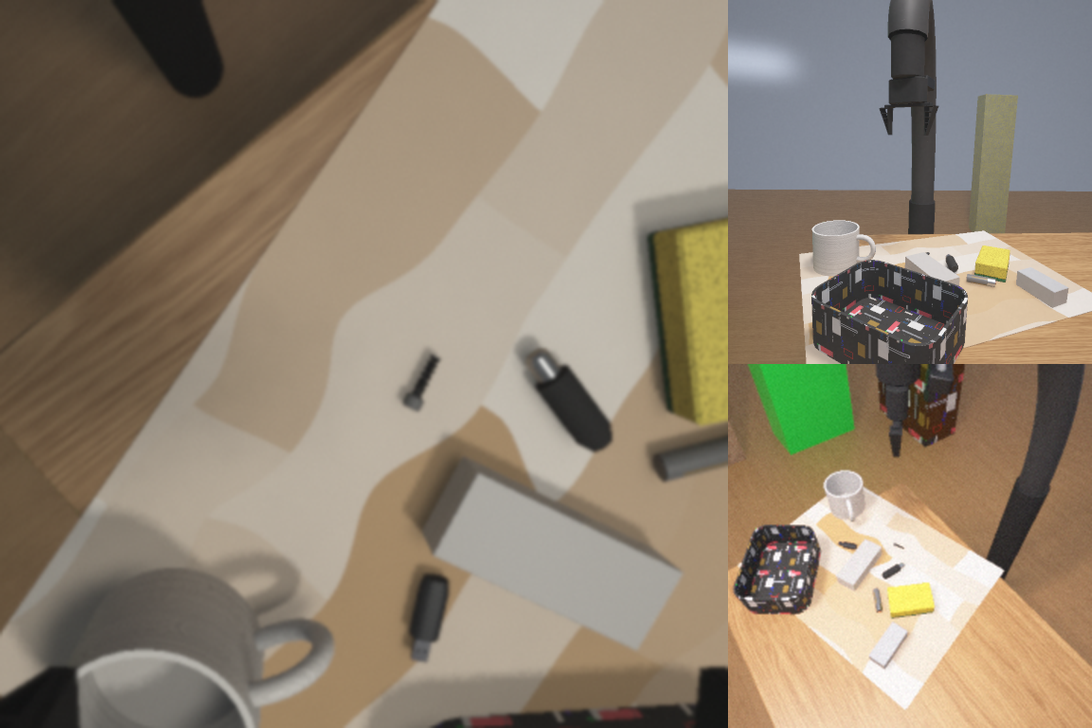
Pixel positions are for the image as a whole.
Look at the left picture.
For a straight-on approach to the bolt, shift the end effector 39mm to the right and 4mm up.
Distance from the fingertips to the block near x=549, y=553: 257mm.
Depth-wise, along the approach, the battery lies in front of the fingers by 247mm.
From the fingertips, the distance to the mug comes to 302mm.
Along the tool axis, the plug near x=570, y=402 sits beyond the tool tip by 240mm.
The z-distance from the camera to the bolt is 348mm.
